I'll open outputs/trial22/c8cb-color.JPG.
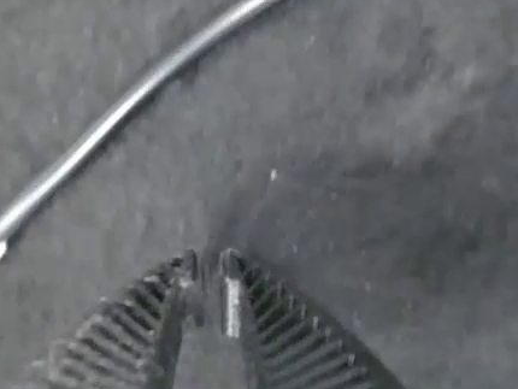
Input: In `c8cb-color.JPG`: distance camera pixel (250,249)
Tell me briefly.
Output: Around 12.5 centimeters.
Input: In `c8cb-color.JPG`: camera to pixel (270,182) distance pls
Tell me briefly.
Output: 11.7 centimeters, roughly.
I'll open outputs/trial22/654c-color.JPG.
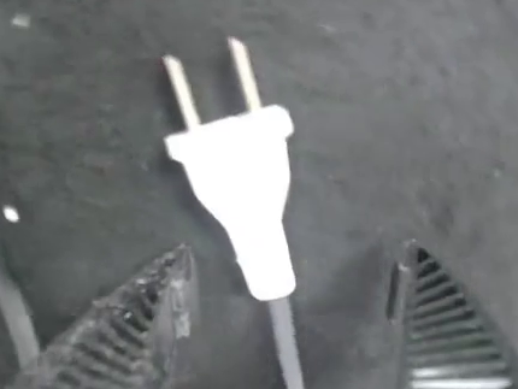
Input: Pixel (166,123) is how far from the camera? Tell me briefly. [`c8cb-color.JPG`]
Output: Approximately 11.1 centimeters.
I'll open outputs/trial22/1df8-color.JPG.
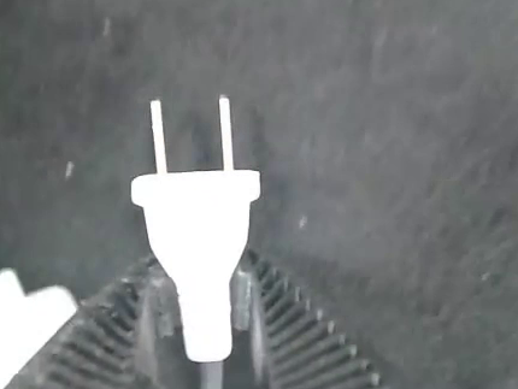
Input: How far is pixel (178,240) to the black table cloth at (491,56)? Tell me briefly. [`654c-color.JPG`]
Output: Around 7.8 centimeters, point to point.
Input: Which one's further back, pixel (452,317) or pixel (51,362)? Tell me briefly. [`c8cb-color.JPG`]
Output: Pixel (452,317) is further away.
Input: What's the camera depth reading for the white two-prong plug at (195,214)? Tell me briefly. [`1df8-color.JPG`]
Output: 11.1 centimeters.
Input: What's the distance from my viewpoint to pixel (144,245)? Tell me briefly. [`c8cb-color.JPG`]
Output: 12.5 centimeters, roughly.
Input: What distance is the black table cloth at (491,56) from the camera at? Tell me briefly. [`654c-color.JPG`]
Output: Somewhere near 11.7 centimeters.
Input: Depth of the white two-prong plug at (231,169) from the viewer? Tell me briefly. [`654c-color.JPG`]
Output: I'd say 11.5 centimeters.
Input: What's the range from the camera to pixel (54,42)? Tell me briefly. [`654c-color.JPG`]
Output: 10.6 centimeters, roughly.
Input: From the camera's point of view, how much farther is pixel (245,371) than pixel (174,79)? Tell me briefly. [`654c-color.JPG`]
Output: 2.5 centimeters.
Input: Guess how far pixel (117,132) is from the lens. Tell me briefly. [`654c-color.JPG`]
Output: The camera is 11.3 centimeters from pixel (117,132).
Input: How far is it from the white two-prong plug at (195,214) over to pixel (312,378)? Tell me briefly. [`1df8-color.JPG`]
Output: roughly 4.1 centimeters
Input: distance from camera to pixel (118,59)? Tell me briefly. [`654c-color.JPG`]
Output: Depth: 10.8 centimeters.
